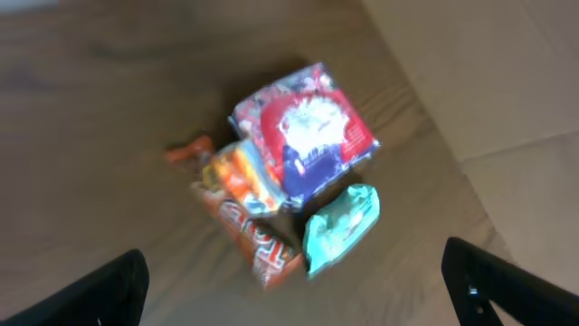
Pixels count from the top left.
**Question:** Tell me how far into the scene the mint-green packet at (338, 225) sits, measured from the camera. In cm, please. A rough figure will do.
**Answer:** 33

**Question:** Judging by the image, how wide do you think the mint-green packet at (338, 225) is? In cm, please. A rough figure will do.
**Answer:** 6

**Question:** What's your best estimate of how long the mint-green packet at (338, 225) is? In cm, please. A rough figure will do.
**Answer:** 11

